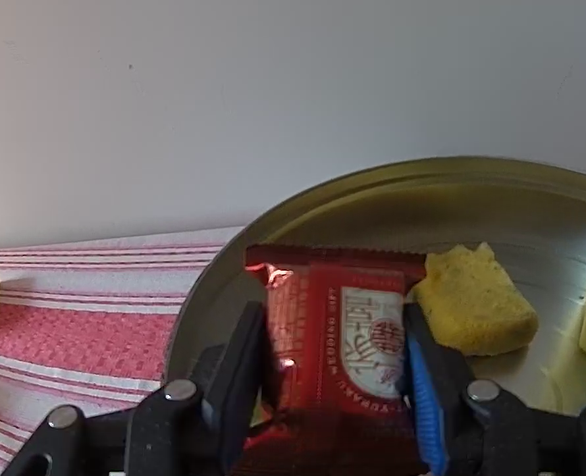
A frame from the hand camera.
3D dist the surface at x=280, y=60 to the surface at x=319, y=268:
181 mm
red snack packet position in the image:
x=343, y=356
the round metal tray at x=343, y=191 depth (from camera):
211 mm
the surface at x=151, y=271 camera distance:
269 mm
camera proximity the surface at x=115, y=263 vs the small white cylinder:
not found
